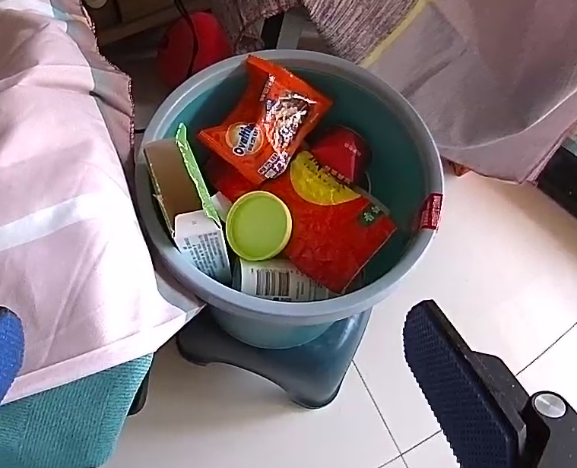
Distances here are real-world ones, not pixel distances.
**Question:** So how far is pixel <400, 218> from pixel <156, 337>? Round it.
**Answer:** 10 in

**Question:** How far back from the lens is pixel <156, 337>? Round it.
**Answer:** 9 in

**Question:** So how far away from us is pixel <400, 218> in this picture? Round it.
**Answer:** 16 in

**Question:** Can you measure pixel <109, 69> to pixel <213, 396>? Round it.
**Answer:** 20 in

**Question:** Length of the straight line joining pixel <562, 314> and pixel <261, 316>? Round it.
**Answer:** 28 in

**Question:** What is the depth value of pixel <261, 316>? Round it.
**Answer:** 12 in

**Question:** In terms of distance to the camera, which is greater: pixel <441, 452> or pixel <562, 314>?
**Answer:** Pixel <562, 314>

**Question:** Tell me whether pixel <109, 69> is closer to the camera than pixel <213, 396>. True or false?
**Answer:** True

